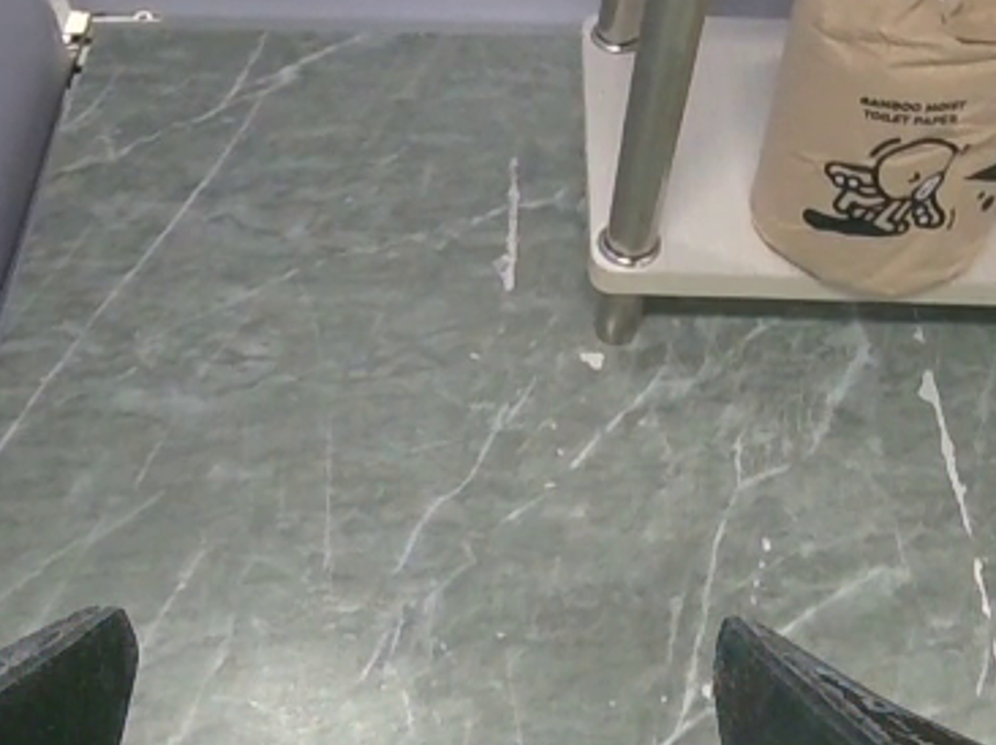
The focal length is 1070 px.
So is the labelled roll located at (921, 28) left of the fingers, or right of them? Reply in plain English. Right for the labelled roll located at (921, 28).
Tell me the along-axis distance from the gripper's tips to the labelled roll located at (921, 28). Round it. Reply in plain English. About 33 cm.
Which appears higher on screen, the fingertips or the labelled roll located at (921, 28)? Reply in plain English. In the photo, the labelled roll located at (921, 28) appears higher than the fingertips.
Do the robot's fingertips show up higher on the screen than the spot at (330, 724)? Yes.
